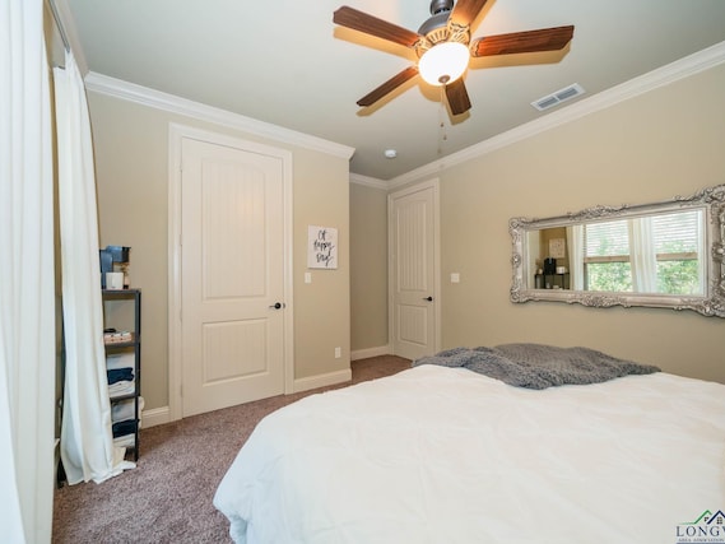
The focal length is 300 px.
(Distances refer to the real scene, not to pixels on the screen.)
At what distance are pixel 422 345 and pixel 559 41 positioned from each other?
327 cm

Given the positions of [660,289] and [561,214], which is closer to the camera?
[660,289]

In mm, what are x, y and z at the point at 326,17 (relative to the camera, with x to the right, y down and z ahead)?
(-205, -1443, 1686)

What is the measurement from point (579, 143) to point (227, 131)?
306 cm

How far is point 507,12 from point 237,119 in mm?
2154

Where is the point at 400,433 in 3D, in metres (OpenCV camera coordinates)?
(0.11, 0.48, 0.89)

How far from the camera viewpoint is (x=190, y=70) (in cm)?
207

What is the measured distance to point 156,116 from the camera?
2349mm

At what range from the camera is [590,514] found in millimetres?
592

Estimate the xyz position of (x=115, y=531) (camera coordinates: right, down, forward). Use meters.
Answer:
(-1.13, 1.18, 1.33)

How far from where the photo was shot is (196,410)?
8.08 ft

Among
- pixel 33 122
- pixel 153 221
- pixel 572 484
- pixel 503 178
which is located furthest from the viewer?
pixel 503 178

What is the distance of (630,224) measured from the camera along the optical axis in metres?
2.33

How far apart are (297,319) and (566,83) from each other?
2.99m

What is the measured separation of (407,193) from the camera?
4192 mm

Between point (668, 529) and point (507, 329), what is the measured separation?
2661mm

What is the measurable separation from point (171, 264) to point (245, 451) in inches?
75.3

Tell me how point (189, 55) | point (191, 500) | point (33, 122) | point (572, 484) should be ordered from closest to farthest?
point (572, 484) → point (33, 122) → point (191, 500) → point (189, 55)

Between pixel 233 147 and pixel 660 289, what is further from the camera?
pixel 233 147

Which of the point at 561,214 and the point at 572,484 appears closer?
the point at 572,484

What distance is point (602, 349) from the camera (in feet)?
8.01

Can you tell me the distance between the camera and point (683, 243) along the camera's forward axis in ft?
6.87

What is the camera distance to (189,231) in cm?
246
